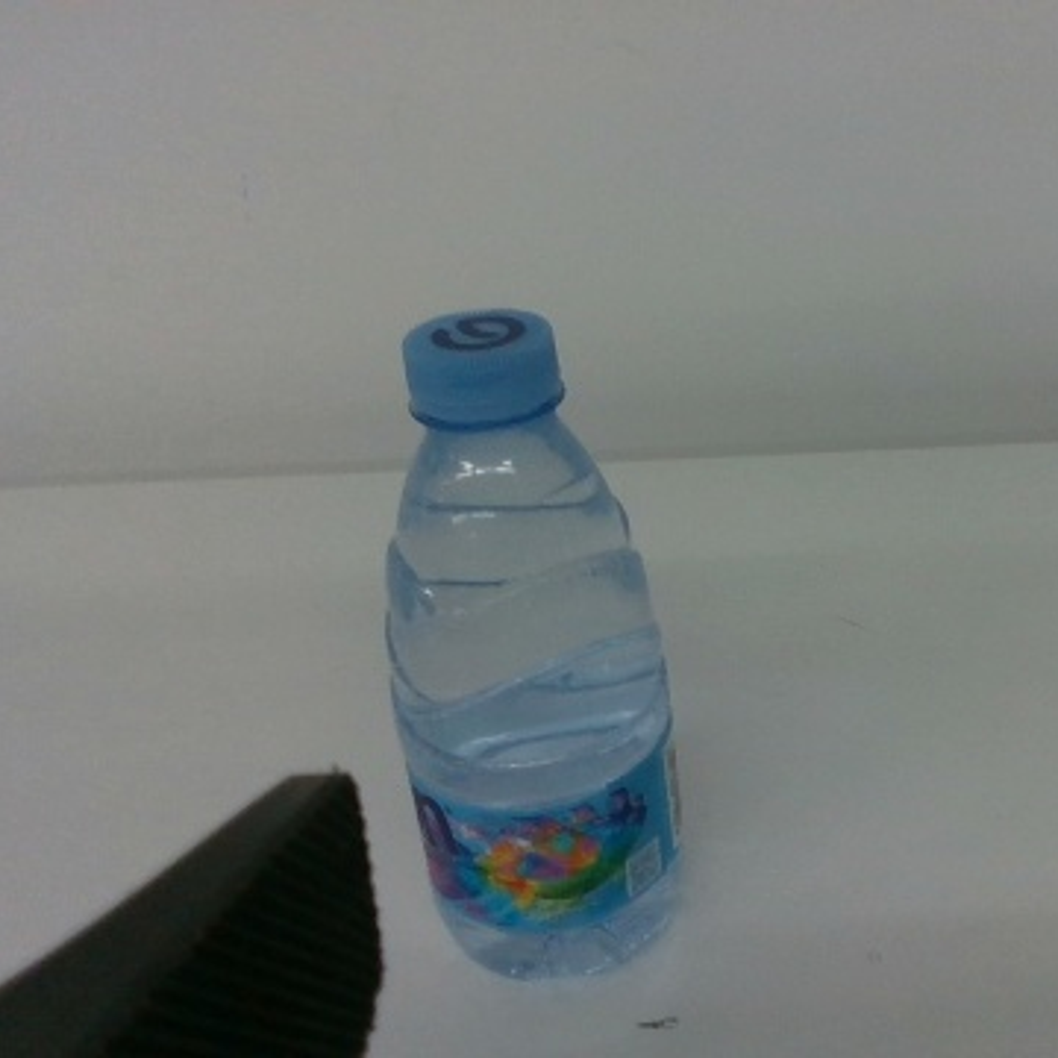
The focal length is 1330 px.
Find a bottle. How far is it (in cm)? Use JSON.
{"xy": [527, 662], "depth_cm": 28.9}
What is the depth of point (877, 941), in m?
0.338
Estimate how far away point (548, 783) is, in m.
0.295
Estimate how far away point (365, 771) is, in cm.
40.5
